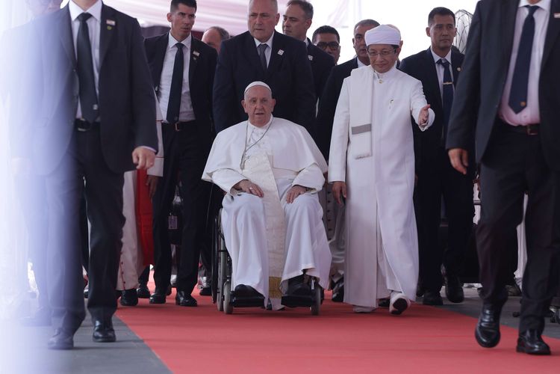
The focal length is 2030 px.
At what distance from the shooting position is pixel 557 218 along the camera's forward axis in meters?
7.86

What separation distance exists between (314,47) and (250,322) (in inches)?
153

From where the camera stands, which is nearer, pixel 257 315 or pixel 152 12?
pixel 257 315

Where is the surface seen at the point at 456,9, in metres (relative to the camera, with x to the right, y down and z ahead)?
(1.65, -1.66, 18.98)

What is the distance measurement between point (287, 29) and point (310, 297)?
12.1ft

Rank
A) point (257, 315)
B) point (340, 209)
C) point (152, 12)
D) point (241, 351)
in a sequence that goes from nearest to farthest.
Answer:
point (241, 351), point (257, 315), point (340, 209), point (152, 12)

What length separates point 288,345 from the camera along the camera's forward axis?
8266 millimetres

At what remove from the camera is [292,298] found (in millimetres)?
10820

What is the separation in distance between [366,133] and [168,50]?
1.47 metres

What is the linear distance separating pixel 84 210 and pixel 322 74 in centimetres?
299

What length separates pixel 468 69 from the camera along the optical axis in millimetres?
8187

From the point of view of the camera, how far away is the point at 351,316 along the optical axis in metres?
11.1

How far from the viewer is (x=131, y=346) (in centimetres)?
793

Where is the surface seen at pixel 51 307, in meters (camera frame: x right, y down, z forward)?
(-0.90, 0.48, 8.05)

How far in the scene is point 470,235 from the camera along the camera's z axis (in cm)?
1304

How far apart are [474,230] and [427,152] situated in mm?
884

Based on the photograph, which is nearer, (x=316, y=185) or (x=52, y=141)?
(x=52, y=141)

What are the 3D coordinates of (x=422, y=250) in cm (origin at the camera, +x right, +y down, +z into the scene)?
(91, 40, 1285)

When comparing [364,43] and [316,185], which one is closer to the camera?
[316,185]

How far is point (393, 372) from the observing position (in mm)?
6773

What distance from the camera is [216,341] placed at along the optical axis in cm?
848

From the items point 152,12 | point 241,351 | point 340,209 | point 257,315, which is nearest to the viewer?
point 241,351

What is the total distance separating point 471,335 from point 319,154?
2.95 m
